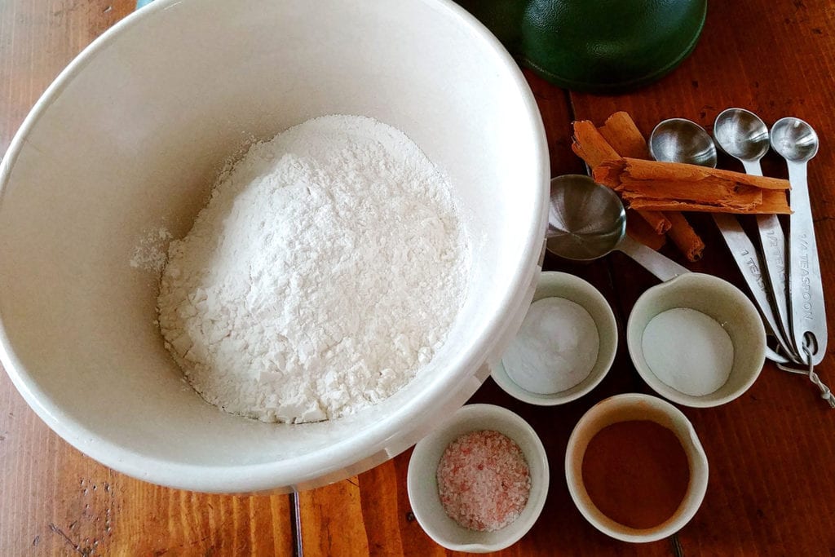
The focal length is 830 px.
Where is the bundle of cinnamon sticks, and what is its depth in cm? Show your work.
Position in the image: (667, 185)
Edges: (572, 148), (789, 212)
Span in the image = sqrt((789 - 572)^2 + (212 - 148)^2) = 226 px
Actual span ≈ 10.0 cm
Distance from the camera = focal length * actual span / span in the image = 830 * 10.0 / 226 = 36.7 cm
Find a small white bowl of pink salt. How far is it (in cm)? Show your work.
Position in the image: (479, 479)
Edges: (444, 546), (514, 414)
Span in the image = sqrt((514 - 444)^2 + (546 - 414)^2) = 149 px
Actual span ≈ 6.1 cm
Distance from the camera = focal length * actual span / span in the image = 830 * 6.1 / 149 = 34.0 cm
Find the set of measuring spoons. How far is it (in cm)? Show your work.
Position in the image: (757, 264)
Edges: (562, 176), (820, 279)
Span in the image = sqrt((820 - 562)^2 + (279 - 176)^2) = 278 px
Actual span ≈ 12.4 cm
Distance from the camera = focal length * actual span / span in the image = 830 * 12.4 / 278 = 37.0 cm
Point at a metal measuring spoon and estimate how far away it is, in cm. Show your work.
Position in the image: (801, 240)
Edges: (792, 117), (813, 364)
Span in the image = sqrt((813 - 792)^2 + (364 - 117)^2) = 248 px
Actual span ≈ 10.8 cm
Distance from the camera = focal length * actual span / span in the image = 830 * 10.8 / 248 = 36.1 cm
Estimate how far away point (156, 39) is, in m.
0.312
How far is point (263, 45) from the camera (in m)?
0.328
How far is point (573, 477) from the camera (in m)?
0.328
